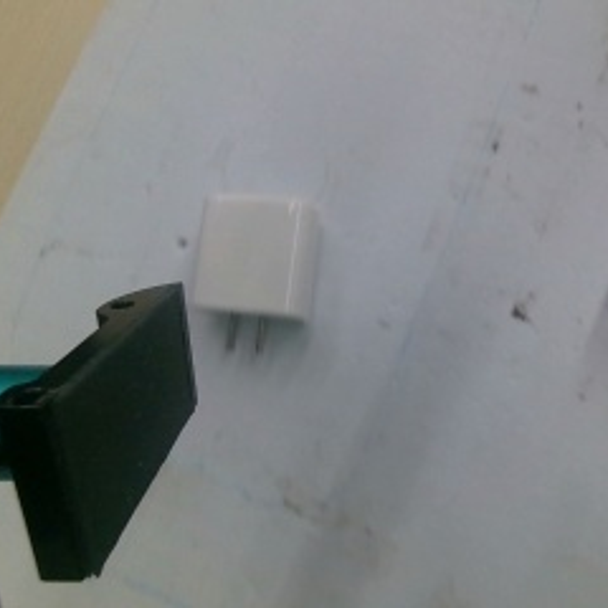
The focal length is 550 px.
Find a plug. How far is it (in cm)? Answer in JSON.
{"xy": [257, 262], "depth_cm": 22.9}
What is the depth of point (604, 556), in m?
0.22
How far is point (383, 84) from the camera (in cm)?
25.7
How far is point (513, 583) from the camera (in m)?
0.22
